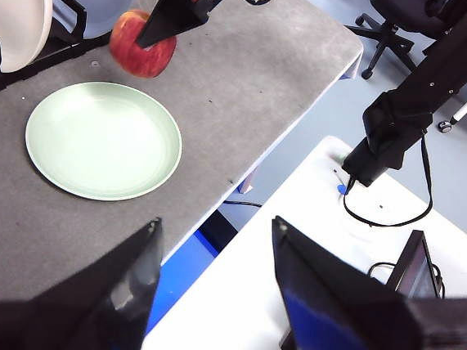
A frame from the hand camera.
**If the gripper closed right now aiming at the apple, on which side of the apple, from the camera's view, would the gripper close, left or right?**
right

**Would the centre of the photo get closer to the apple if the apple were nudged slightly rightward?**
yes

